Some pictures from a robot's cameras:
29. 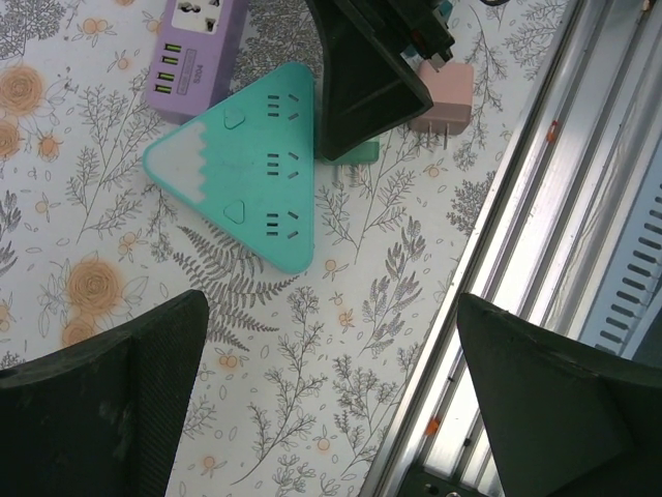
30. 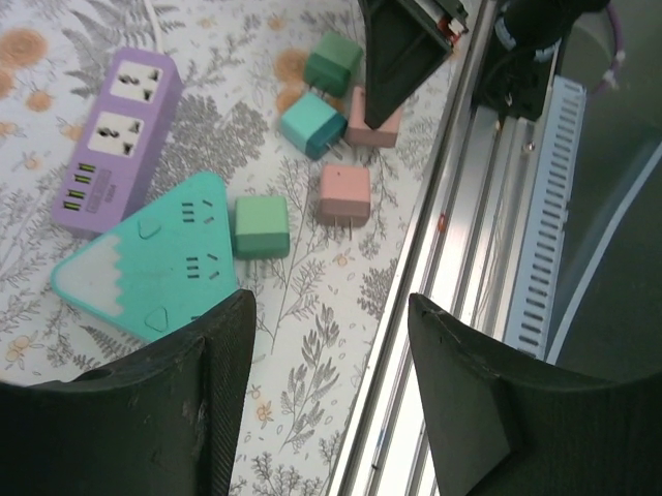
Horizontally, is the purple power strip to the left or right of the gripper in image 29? Left
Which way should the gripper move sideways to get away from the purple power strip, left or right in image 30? Right
